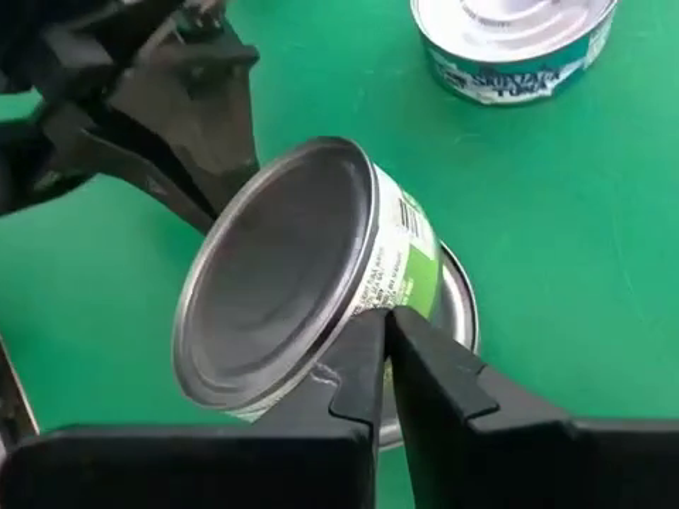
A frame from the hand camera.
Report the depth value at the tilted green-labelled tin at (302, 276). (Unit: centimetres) 11.5 cm
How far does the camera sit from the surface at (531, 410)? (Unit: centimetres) 6.1 cm
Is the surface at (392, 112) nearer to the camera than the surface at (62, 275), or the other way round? the surface at (392, 112)
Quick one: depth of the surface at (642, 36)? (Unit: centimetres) 18.8 cm
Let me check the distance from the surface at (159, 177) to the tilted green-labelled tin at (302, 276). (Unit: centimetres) 8.1 cm
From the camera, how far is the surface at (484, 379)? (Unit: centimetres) 7.0 cm
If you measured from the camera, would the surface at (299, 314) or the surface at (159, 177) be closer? the surface at (299, 314)
